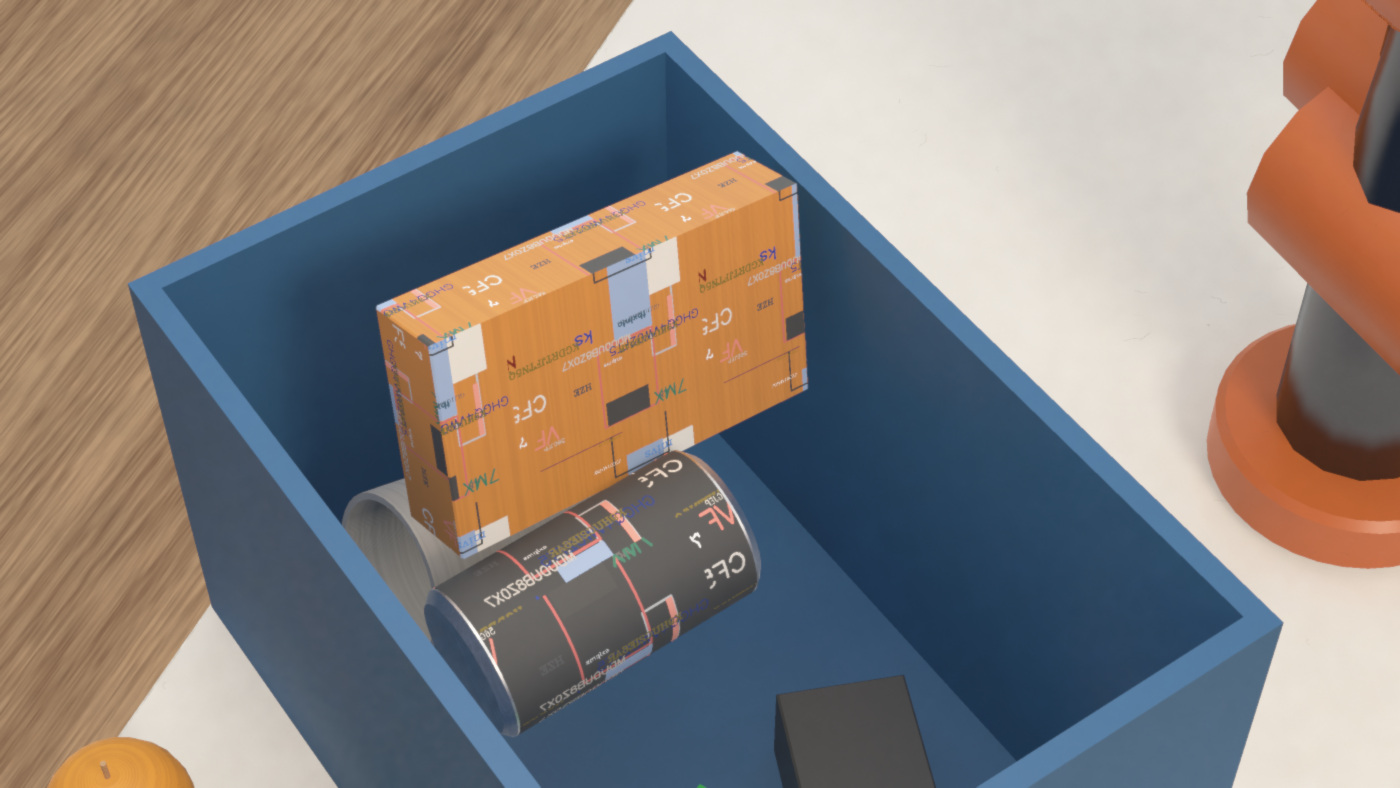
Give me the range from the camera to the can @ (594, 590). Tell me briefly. Close to 948 mm.
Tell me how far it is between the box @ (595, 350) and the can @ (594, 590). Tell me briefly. Approximately 92 mm.
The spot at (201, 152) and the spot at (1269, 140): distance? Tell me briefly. Straight line: 1257 mm.
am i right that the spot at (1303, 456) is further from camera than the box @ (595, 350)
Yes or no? yes
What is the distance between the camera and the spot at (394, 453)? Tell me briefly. Approximately 1132 mm.
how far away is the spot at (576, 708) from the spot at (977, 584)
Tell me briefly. They're about 193 mm apart.
